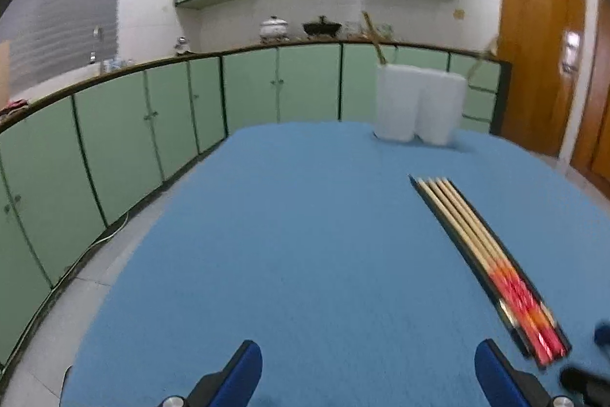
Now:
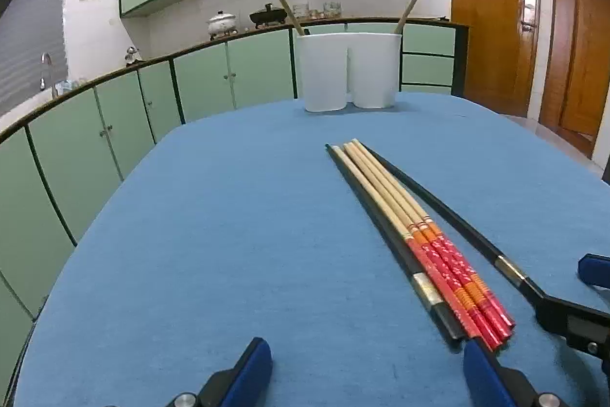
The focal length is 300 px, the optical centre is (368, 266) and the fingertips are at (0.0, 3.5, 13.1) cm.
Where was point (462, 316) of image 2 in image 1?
[531, 338]
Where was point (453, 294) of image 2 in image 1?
[524, 320]
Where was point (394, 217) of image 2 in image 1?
[478, 253]
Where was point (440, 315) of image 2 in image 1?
[520, 336]
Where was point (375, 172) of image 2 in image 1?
[460, 210]
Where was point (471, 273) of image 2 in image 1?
[535, 306]
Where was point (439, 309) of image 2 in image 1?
[518, 331]
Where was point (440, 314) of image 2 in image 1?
[520, 335]
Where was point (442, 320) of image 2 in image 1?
[521, 340]
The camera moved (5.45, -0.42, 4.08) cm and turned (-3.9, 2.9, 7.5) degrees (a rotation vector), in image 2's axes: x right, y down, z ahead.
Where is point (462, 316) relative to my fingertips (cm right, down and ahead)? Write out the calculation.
Match in image 1: (531, 338)
Lens distortion: too large to triangulate
Depth by eye ~ 12.8 cm
Right of the camera ~ 4.2 cm
Down from the camera ~ 2.2 cm
Offset = (right, down, depth) - fingertips = (4.2, 2.2, 12.8) - (0.0, 3.5, 13.1) = (4.2, -1.3, -0.3) cm
Between the fingers? maybe
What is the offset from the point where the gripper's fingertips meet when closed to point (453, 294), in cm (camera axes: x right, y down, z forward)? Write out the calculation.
Match in image 1: (524, 320)
Lens distortion: too large to triangulate
Depth by eye ~ 13.9 cm
Right of the camera ~ 4.1 cm
Down from the camera ~ 1.3 cm
Offset = (right, down, depth) - fingertips = (4.1, 1.3, 13.9) - (0.0, 3.5, 13.1) = (4.1, -2.2, 0.8) cm
Between the fingers? no
